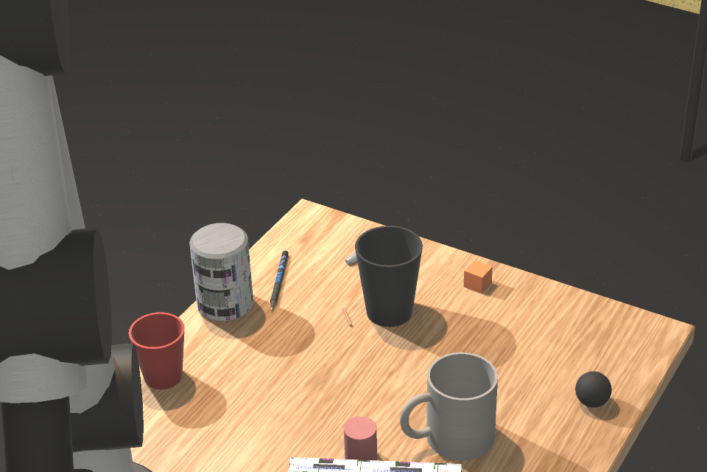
Where along the depth axis is the ball at 593,389, counting from the camera? (in m) Leave out the unit.
1.64
Has the mug at 456,417 got more than 2.7 m of space between it and the camera?
no
What is the distance between the camera and the can at 222,271? (in m) Leave out the unit.
1.76
Is the pen at 278,279 out past 3 m from the camera?
no
What depth does the camera see the point at 32,228 at? (in m) Leave out the unit.
1.04
